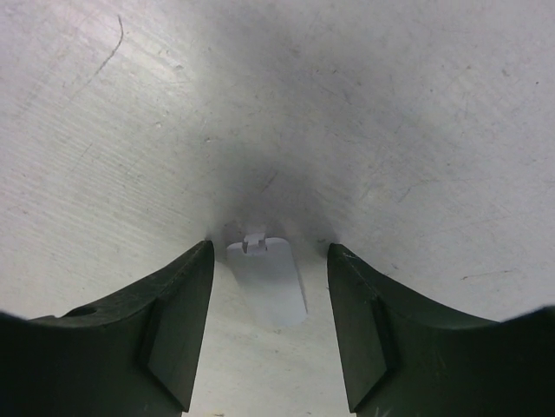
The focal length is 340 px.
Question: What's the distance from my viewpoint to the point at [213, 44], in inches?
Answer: 4.1

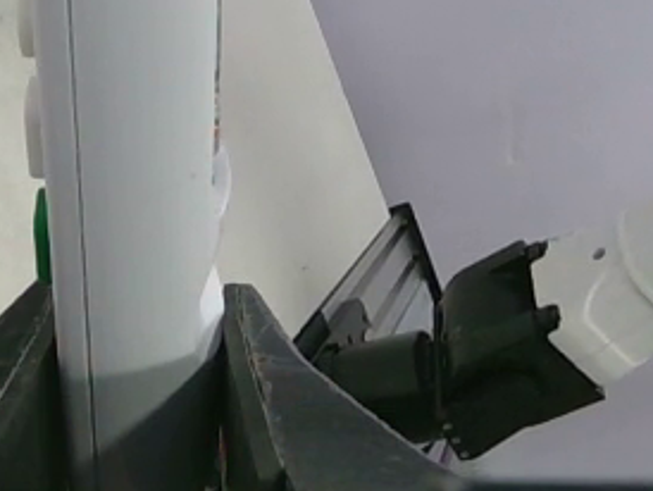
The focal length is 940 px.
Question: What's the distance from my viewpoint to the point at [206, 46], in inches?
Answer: 3.7

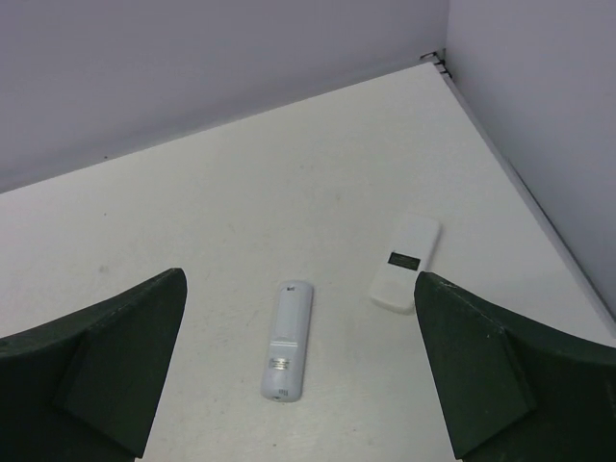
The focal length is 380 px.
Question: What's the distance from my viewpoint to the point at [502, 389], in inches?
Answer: 3.3

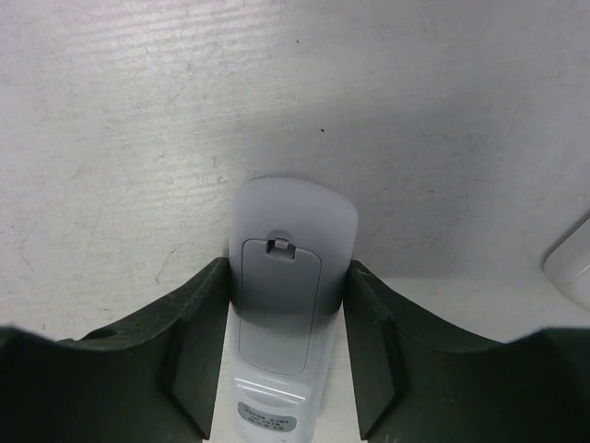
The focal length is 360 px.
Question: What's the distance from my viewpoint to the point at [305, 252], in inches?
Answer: 4.9

